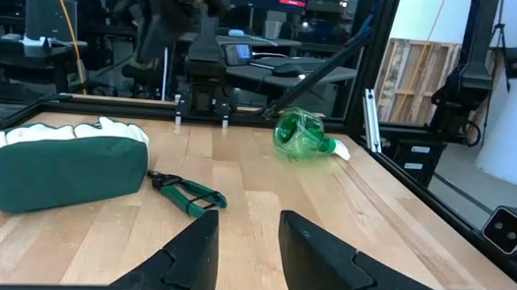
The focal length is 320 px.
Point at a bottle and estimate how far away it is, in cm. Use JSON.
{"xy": [299, 139], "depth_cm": 59.4}
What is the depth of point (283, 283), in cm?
31.5
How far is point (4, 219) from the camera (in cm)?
36.1
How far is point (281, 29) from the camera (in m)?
1.875
